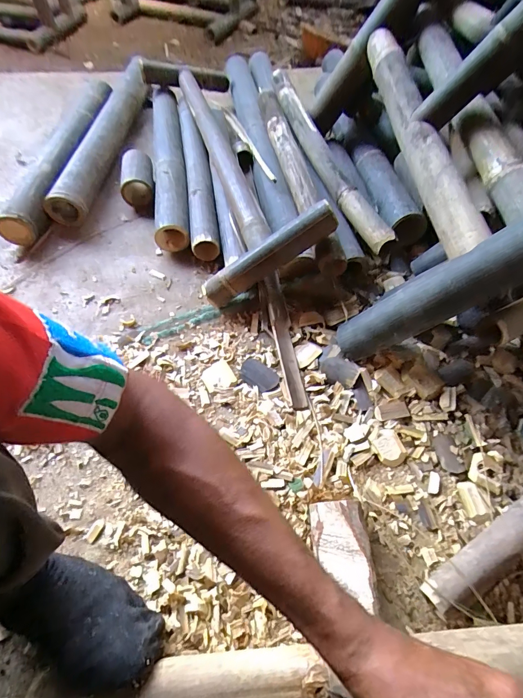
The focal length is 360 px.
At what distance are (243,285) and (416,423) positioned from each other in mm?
372

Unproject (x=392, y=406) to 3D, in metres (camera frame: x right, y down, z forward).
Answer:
(0.209, 0.091, 0.572)

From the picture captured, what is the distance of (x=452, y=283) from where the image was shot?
1.576 ft

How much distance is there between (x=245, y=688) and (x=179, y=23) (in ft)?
6.83

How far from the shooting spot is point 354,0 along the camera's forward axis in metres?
1.89

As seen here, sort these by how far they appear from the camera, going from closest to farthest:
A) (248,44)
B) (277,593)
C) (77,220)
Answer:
(277,593)
(77,220)
(248,44)

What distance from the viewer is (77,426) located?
0.762ft

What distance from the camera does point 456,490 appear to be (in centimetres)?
51.5

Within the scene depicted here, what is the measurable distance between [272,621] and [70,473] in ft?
1.12

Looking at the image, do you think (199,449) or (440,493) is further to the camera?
(440,493)

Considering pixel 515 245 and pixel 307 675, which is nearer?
pixel 307 675

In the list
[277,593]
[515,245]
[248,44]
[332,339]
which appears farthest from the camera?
[248,44]

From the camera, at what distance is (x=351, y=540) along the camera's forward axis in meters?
0.43

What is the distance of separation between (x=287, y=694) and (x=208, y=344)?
469 mm

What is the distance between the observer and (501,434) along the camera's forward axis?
0.55 metres

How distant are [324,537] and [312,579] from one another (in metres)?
0.21

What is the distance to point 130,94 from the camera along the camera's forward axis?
1.05m

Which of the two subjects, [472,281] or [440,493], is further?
[440,493]

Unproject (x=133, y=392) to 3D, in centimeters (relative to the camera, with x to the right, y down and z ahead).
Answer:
(-9.4, 3.2, 26.2)

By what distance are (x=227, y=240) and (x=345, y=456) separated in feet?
1.54

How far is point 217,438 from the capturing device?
29.1cm

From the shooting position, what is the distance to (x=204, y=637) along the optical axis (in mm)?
422

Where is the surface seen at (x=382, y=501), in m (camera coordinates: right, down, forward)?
(0.172, 0.217, 0.509)
